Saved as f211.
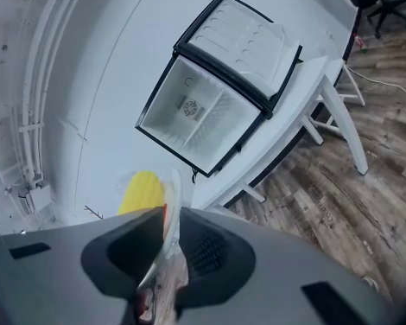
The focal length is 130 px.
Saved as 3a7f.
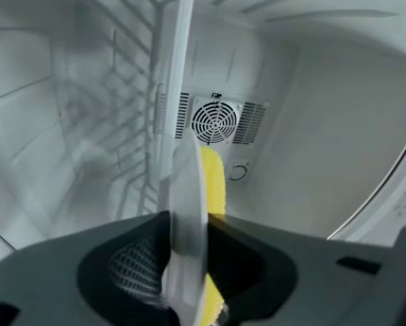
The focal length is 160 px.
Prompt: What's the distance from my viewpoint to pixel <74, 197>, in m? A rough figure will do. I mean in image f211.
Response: 1.80

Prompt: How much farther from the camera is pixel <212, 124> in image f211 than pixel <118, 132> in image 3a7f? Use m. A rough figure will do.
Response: 0.50

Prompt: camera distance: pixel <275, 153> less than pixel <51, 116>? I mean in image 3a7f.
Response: No

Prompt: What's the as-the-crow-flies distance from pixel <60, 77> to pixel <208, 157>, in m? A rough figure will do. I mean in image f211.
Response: 2.17

